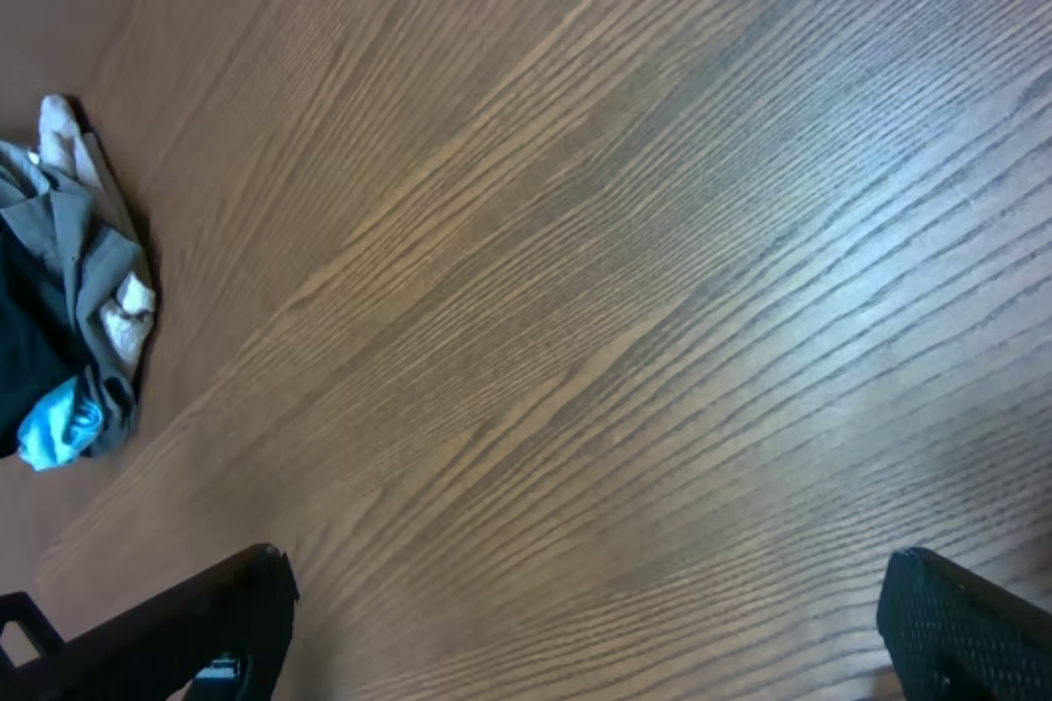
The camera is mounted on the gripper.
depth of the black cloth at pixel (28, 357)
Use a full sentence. From the lens, the black cloth at pixel (28, 357) is about 54.1cm away.
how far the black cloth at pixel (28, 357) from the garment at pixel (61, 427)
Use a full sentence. distance from the black cloth at pixel (28, 357) to the garment at pixel (61, 427) is roughly 7.5cm
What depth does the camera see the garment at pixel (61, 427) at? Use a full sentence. The garment at pixel (61, 427) is at a depth of 57.8cm.
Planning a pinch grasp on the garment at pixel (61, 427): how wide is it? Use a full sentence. A grasp on the garment at pixel (61, 427) requires a jaw opening of about 5.8cm.
